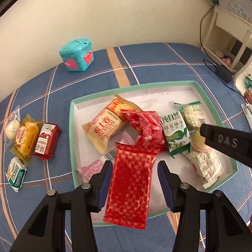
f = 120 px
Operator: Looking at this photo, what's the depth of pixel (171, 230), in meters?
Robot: Along the camera's viewing axis, pixel (171, 230) is 0.131 meters out.
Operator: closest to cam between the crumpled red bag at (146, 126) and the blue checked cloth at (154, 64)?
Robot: Checking the crumpled red bag at (146, 126) against the blue checked cloth at (154, 64), the one with less depth is the crumpled red bag.
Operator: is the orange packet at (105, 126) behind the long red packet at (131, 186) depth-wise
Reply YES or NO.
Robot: YES.
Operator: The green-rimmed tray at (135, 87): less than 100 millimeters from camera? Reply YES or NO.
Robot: NO.
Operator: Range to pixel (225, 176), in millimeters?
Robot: The estimated depth of pixel (225, 176) from the camera is 154 millimeters.
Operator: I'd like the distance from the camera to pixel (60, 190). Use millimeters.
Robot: Seen from the camera, pixel (60, 190) lies at a depth of 170 millimeters.
